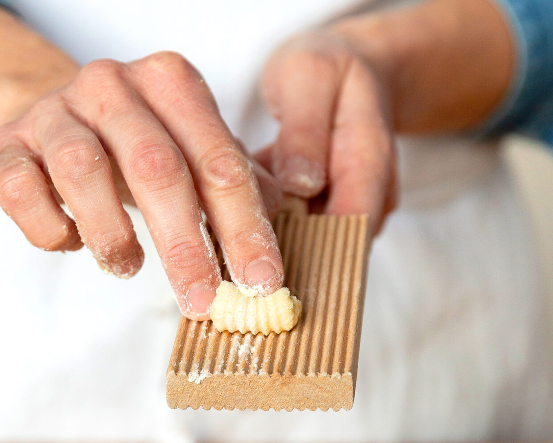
depth to the raw gnocchi dough @ [254, 310]	30.5 centimetres
estimated depth of the point at [146, 185]	30.0 centimetres
depth order the point at [160, 11] vs the gnocchi board @ [294, 351] - farther	the point at [160, 11]
